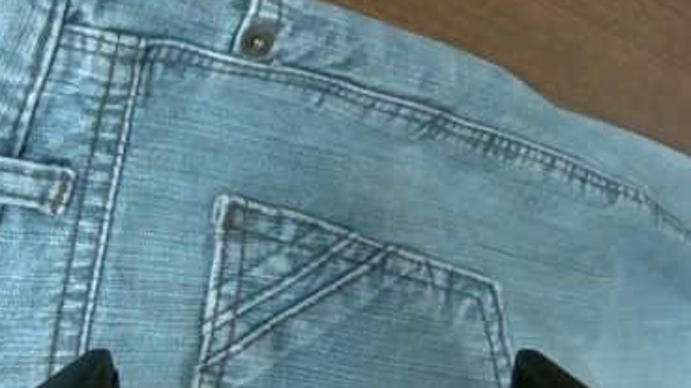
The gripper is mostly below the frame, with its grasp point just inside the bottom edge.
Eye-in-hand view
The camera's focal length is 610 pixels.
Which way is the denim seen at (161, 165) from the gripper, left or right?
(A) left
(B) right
(A) left
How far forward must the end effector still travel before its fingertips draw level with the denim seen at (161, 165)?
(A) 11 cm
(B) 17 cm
(A) 11 cm
